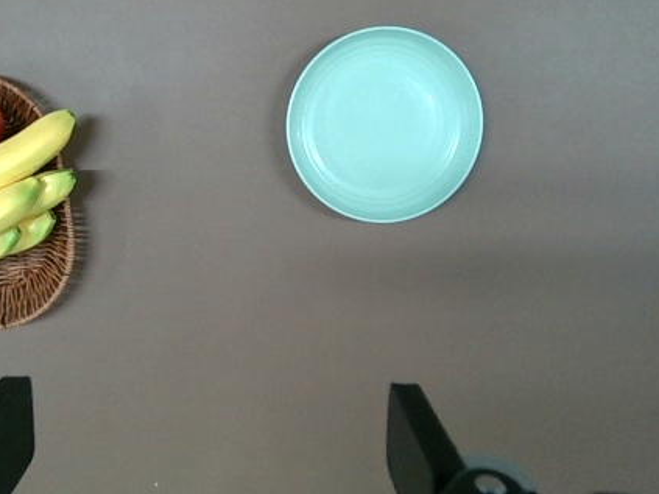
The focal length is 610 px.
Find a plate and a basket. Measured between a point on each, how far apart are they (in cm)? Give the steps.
Plate: at (385, 116), depth ≈ 63.2 cm
Basket: at (7, 292), depth ≈ 67.5 cm
Difference in the image plane ≈ 45.6 cm
Depth difference = 67.5 - 63.2 = 4.3 cm
Total distance = √(difference in the image plane² + depth difference²) = √(45.6² + 4.3²) = 45.8 cm
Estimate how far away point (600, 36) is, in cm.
61.4
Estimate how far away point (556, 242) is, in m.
0.645
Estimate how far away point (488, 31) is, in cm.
61.9
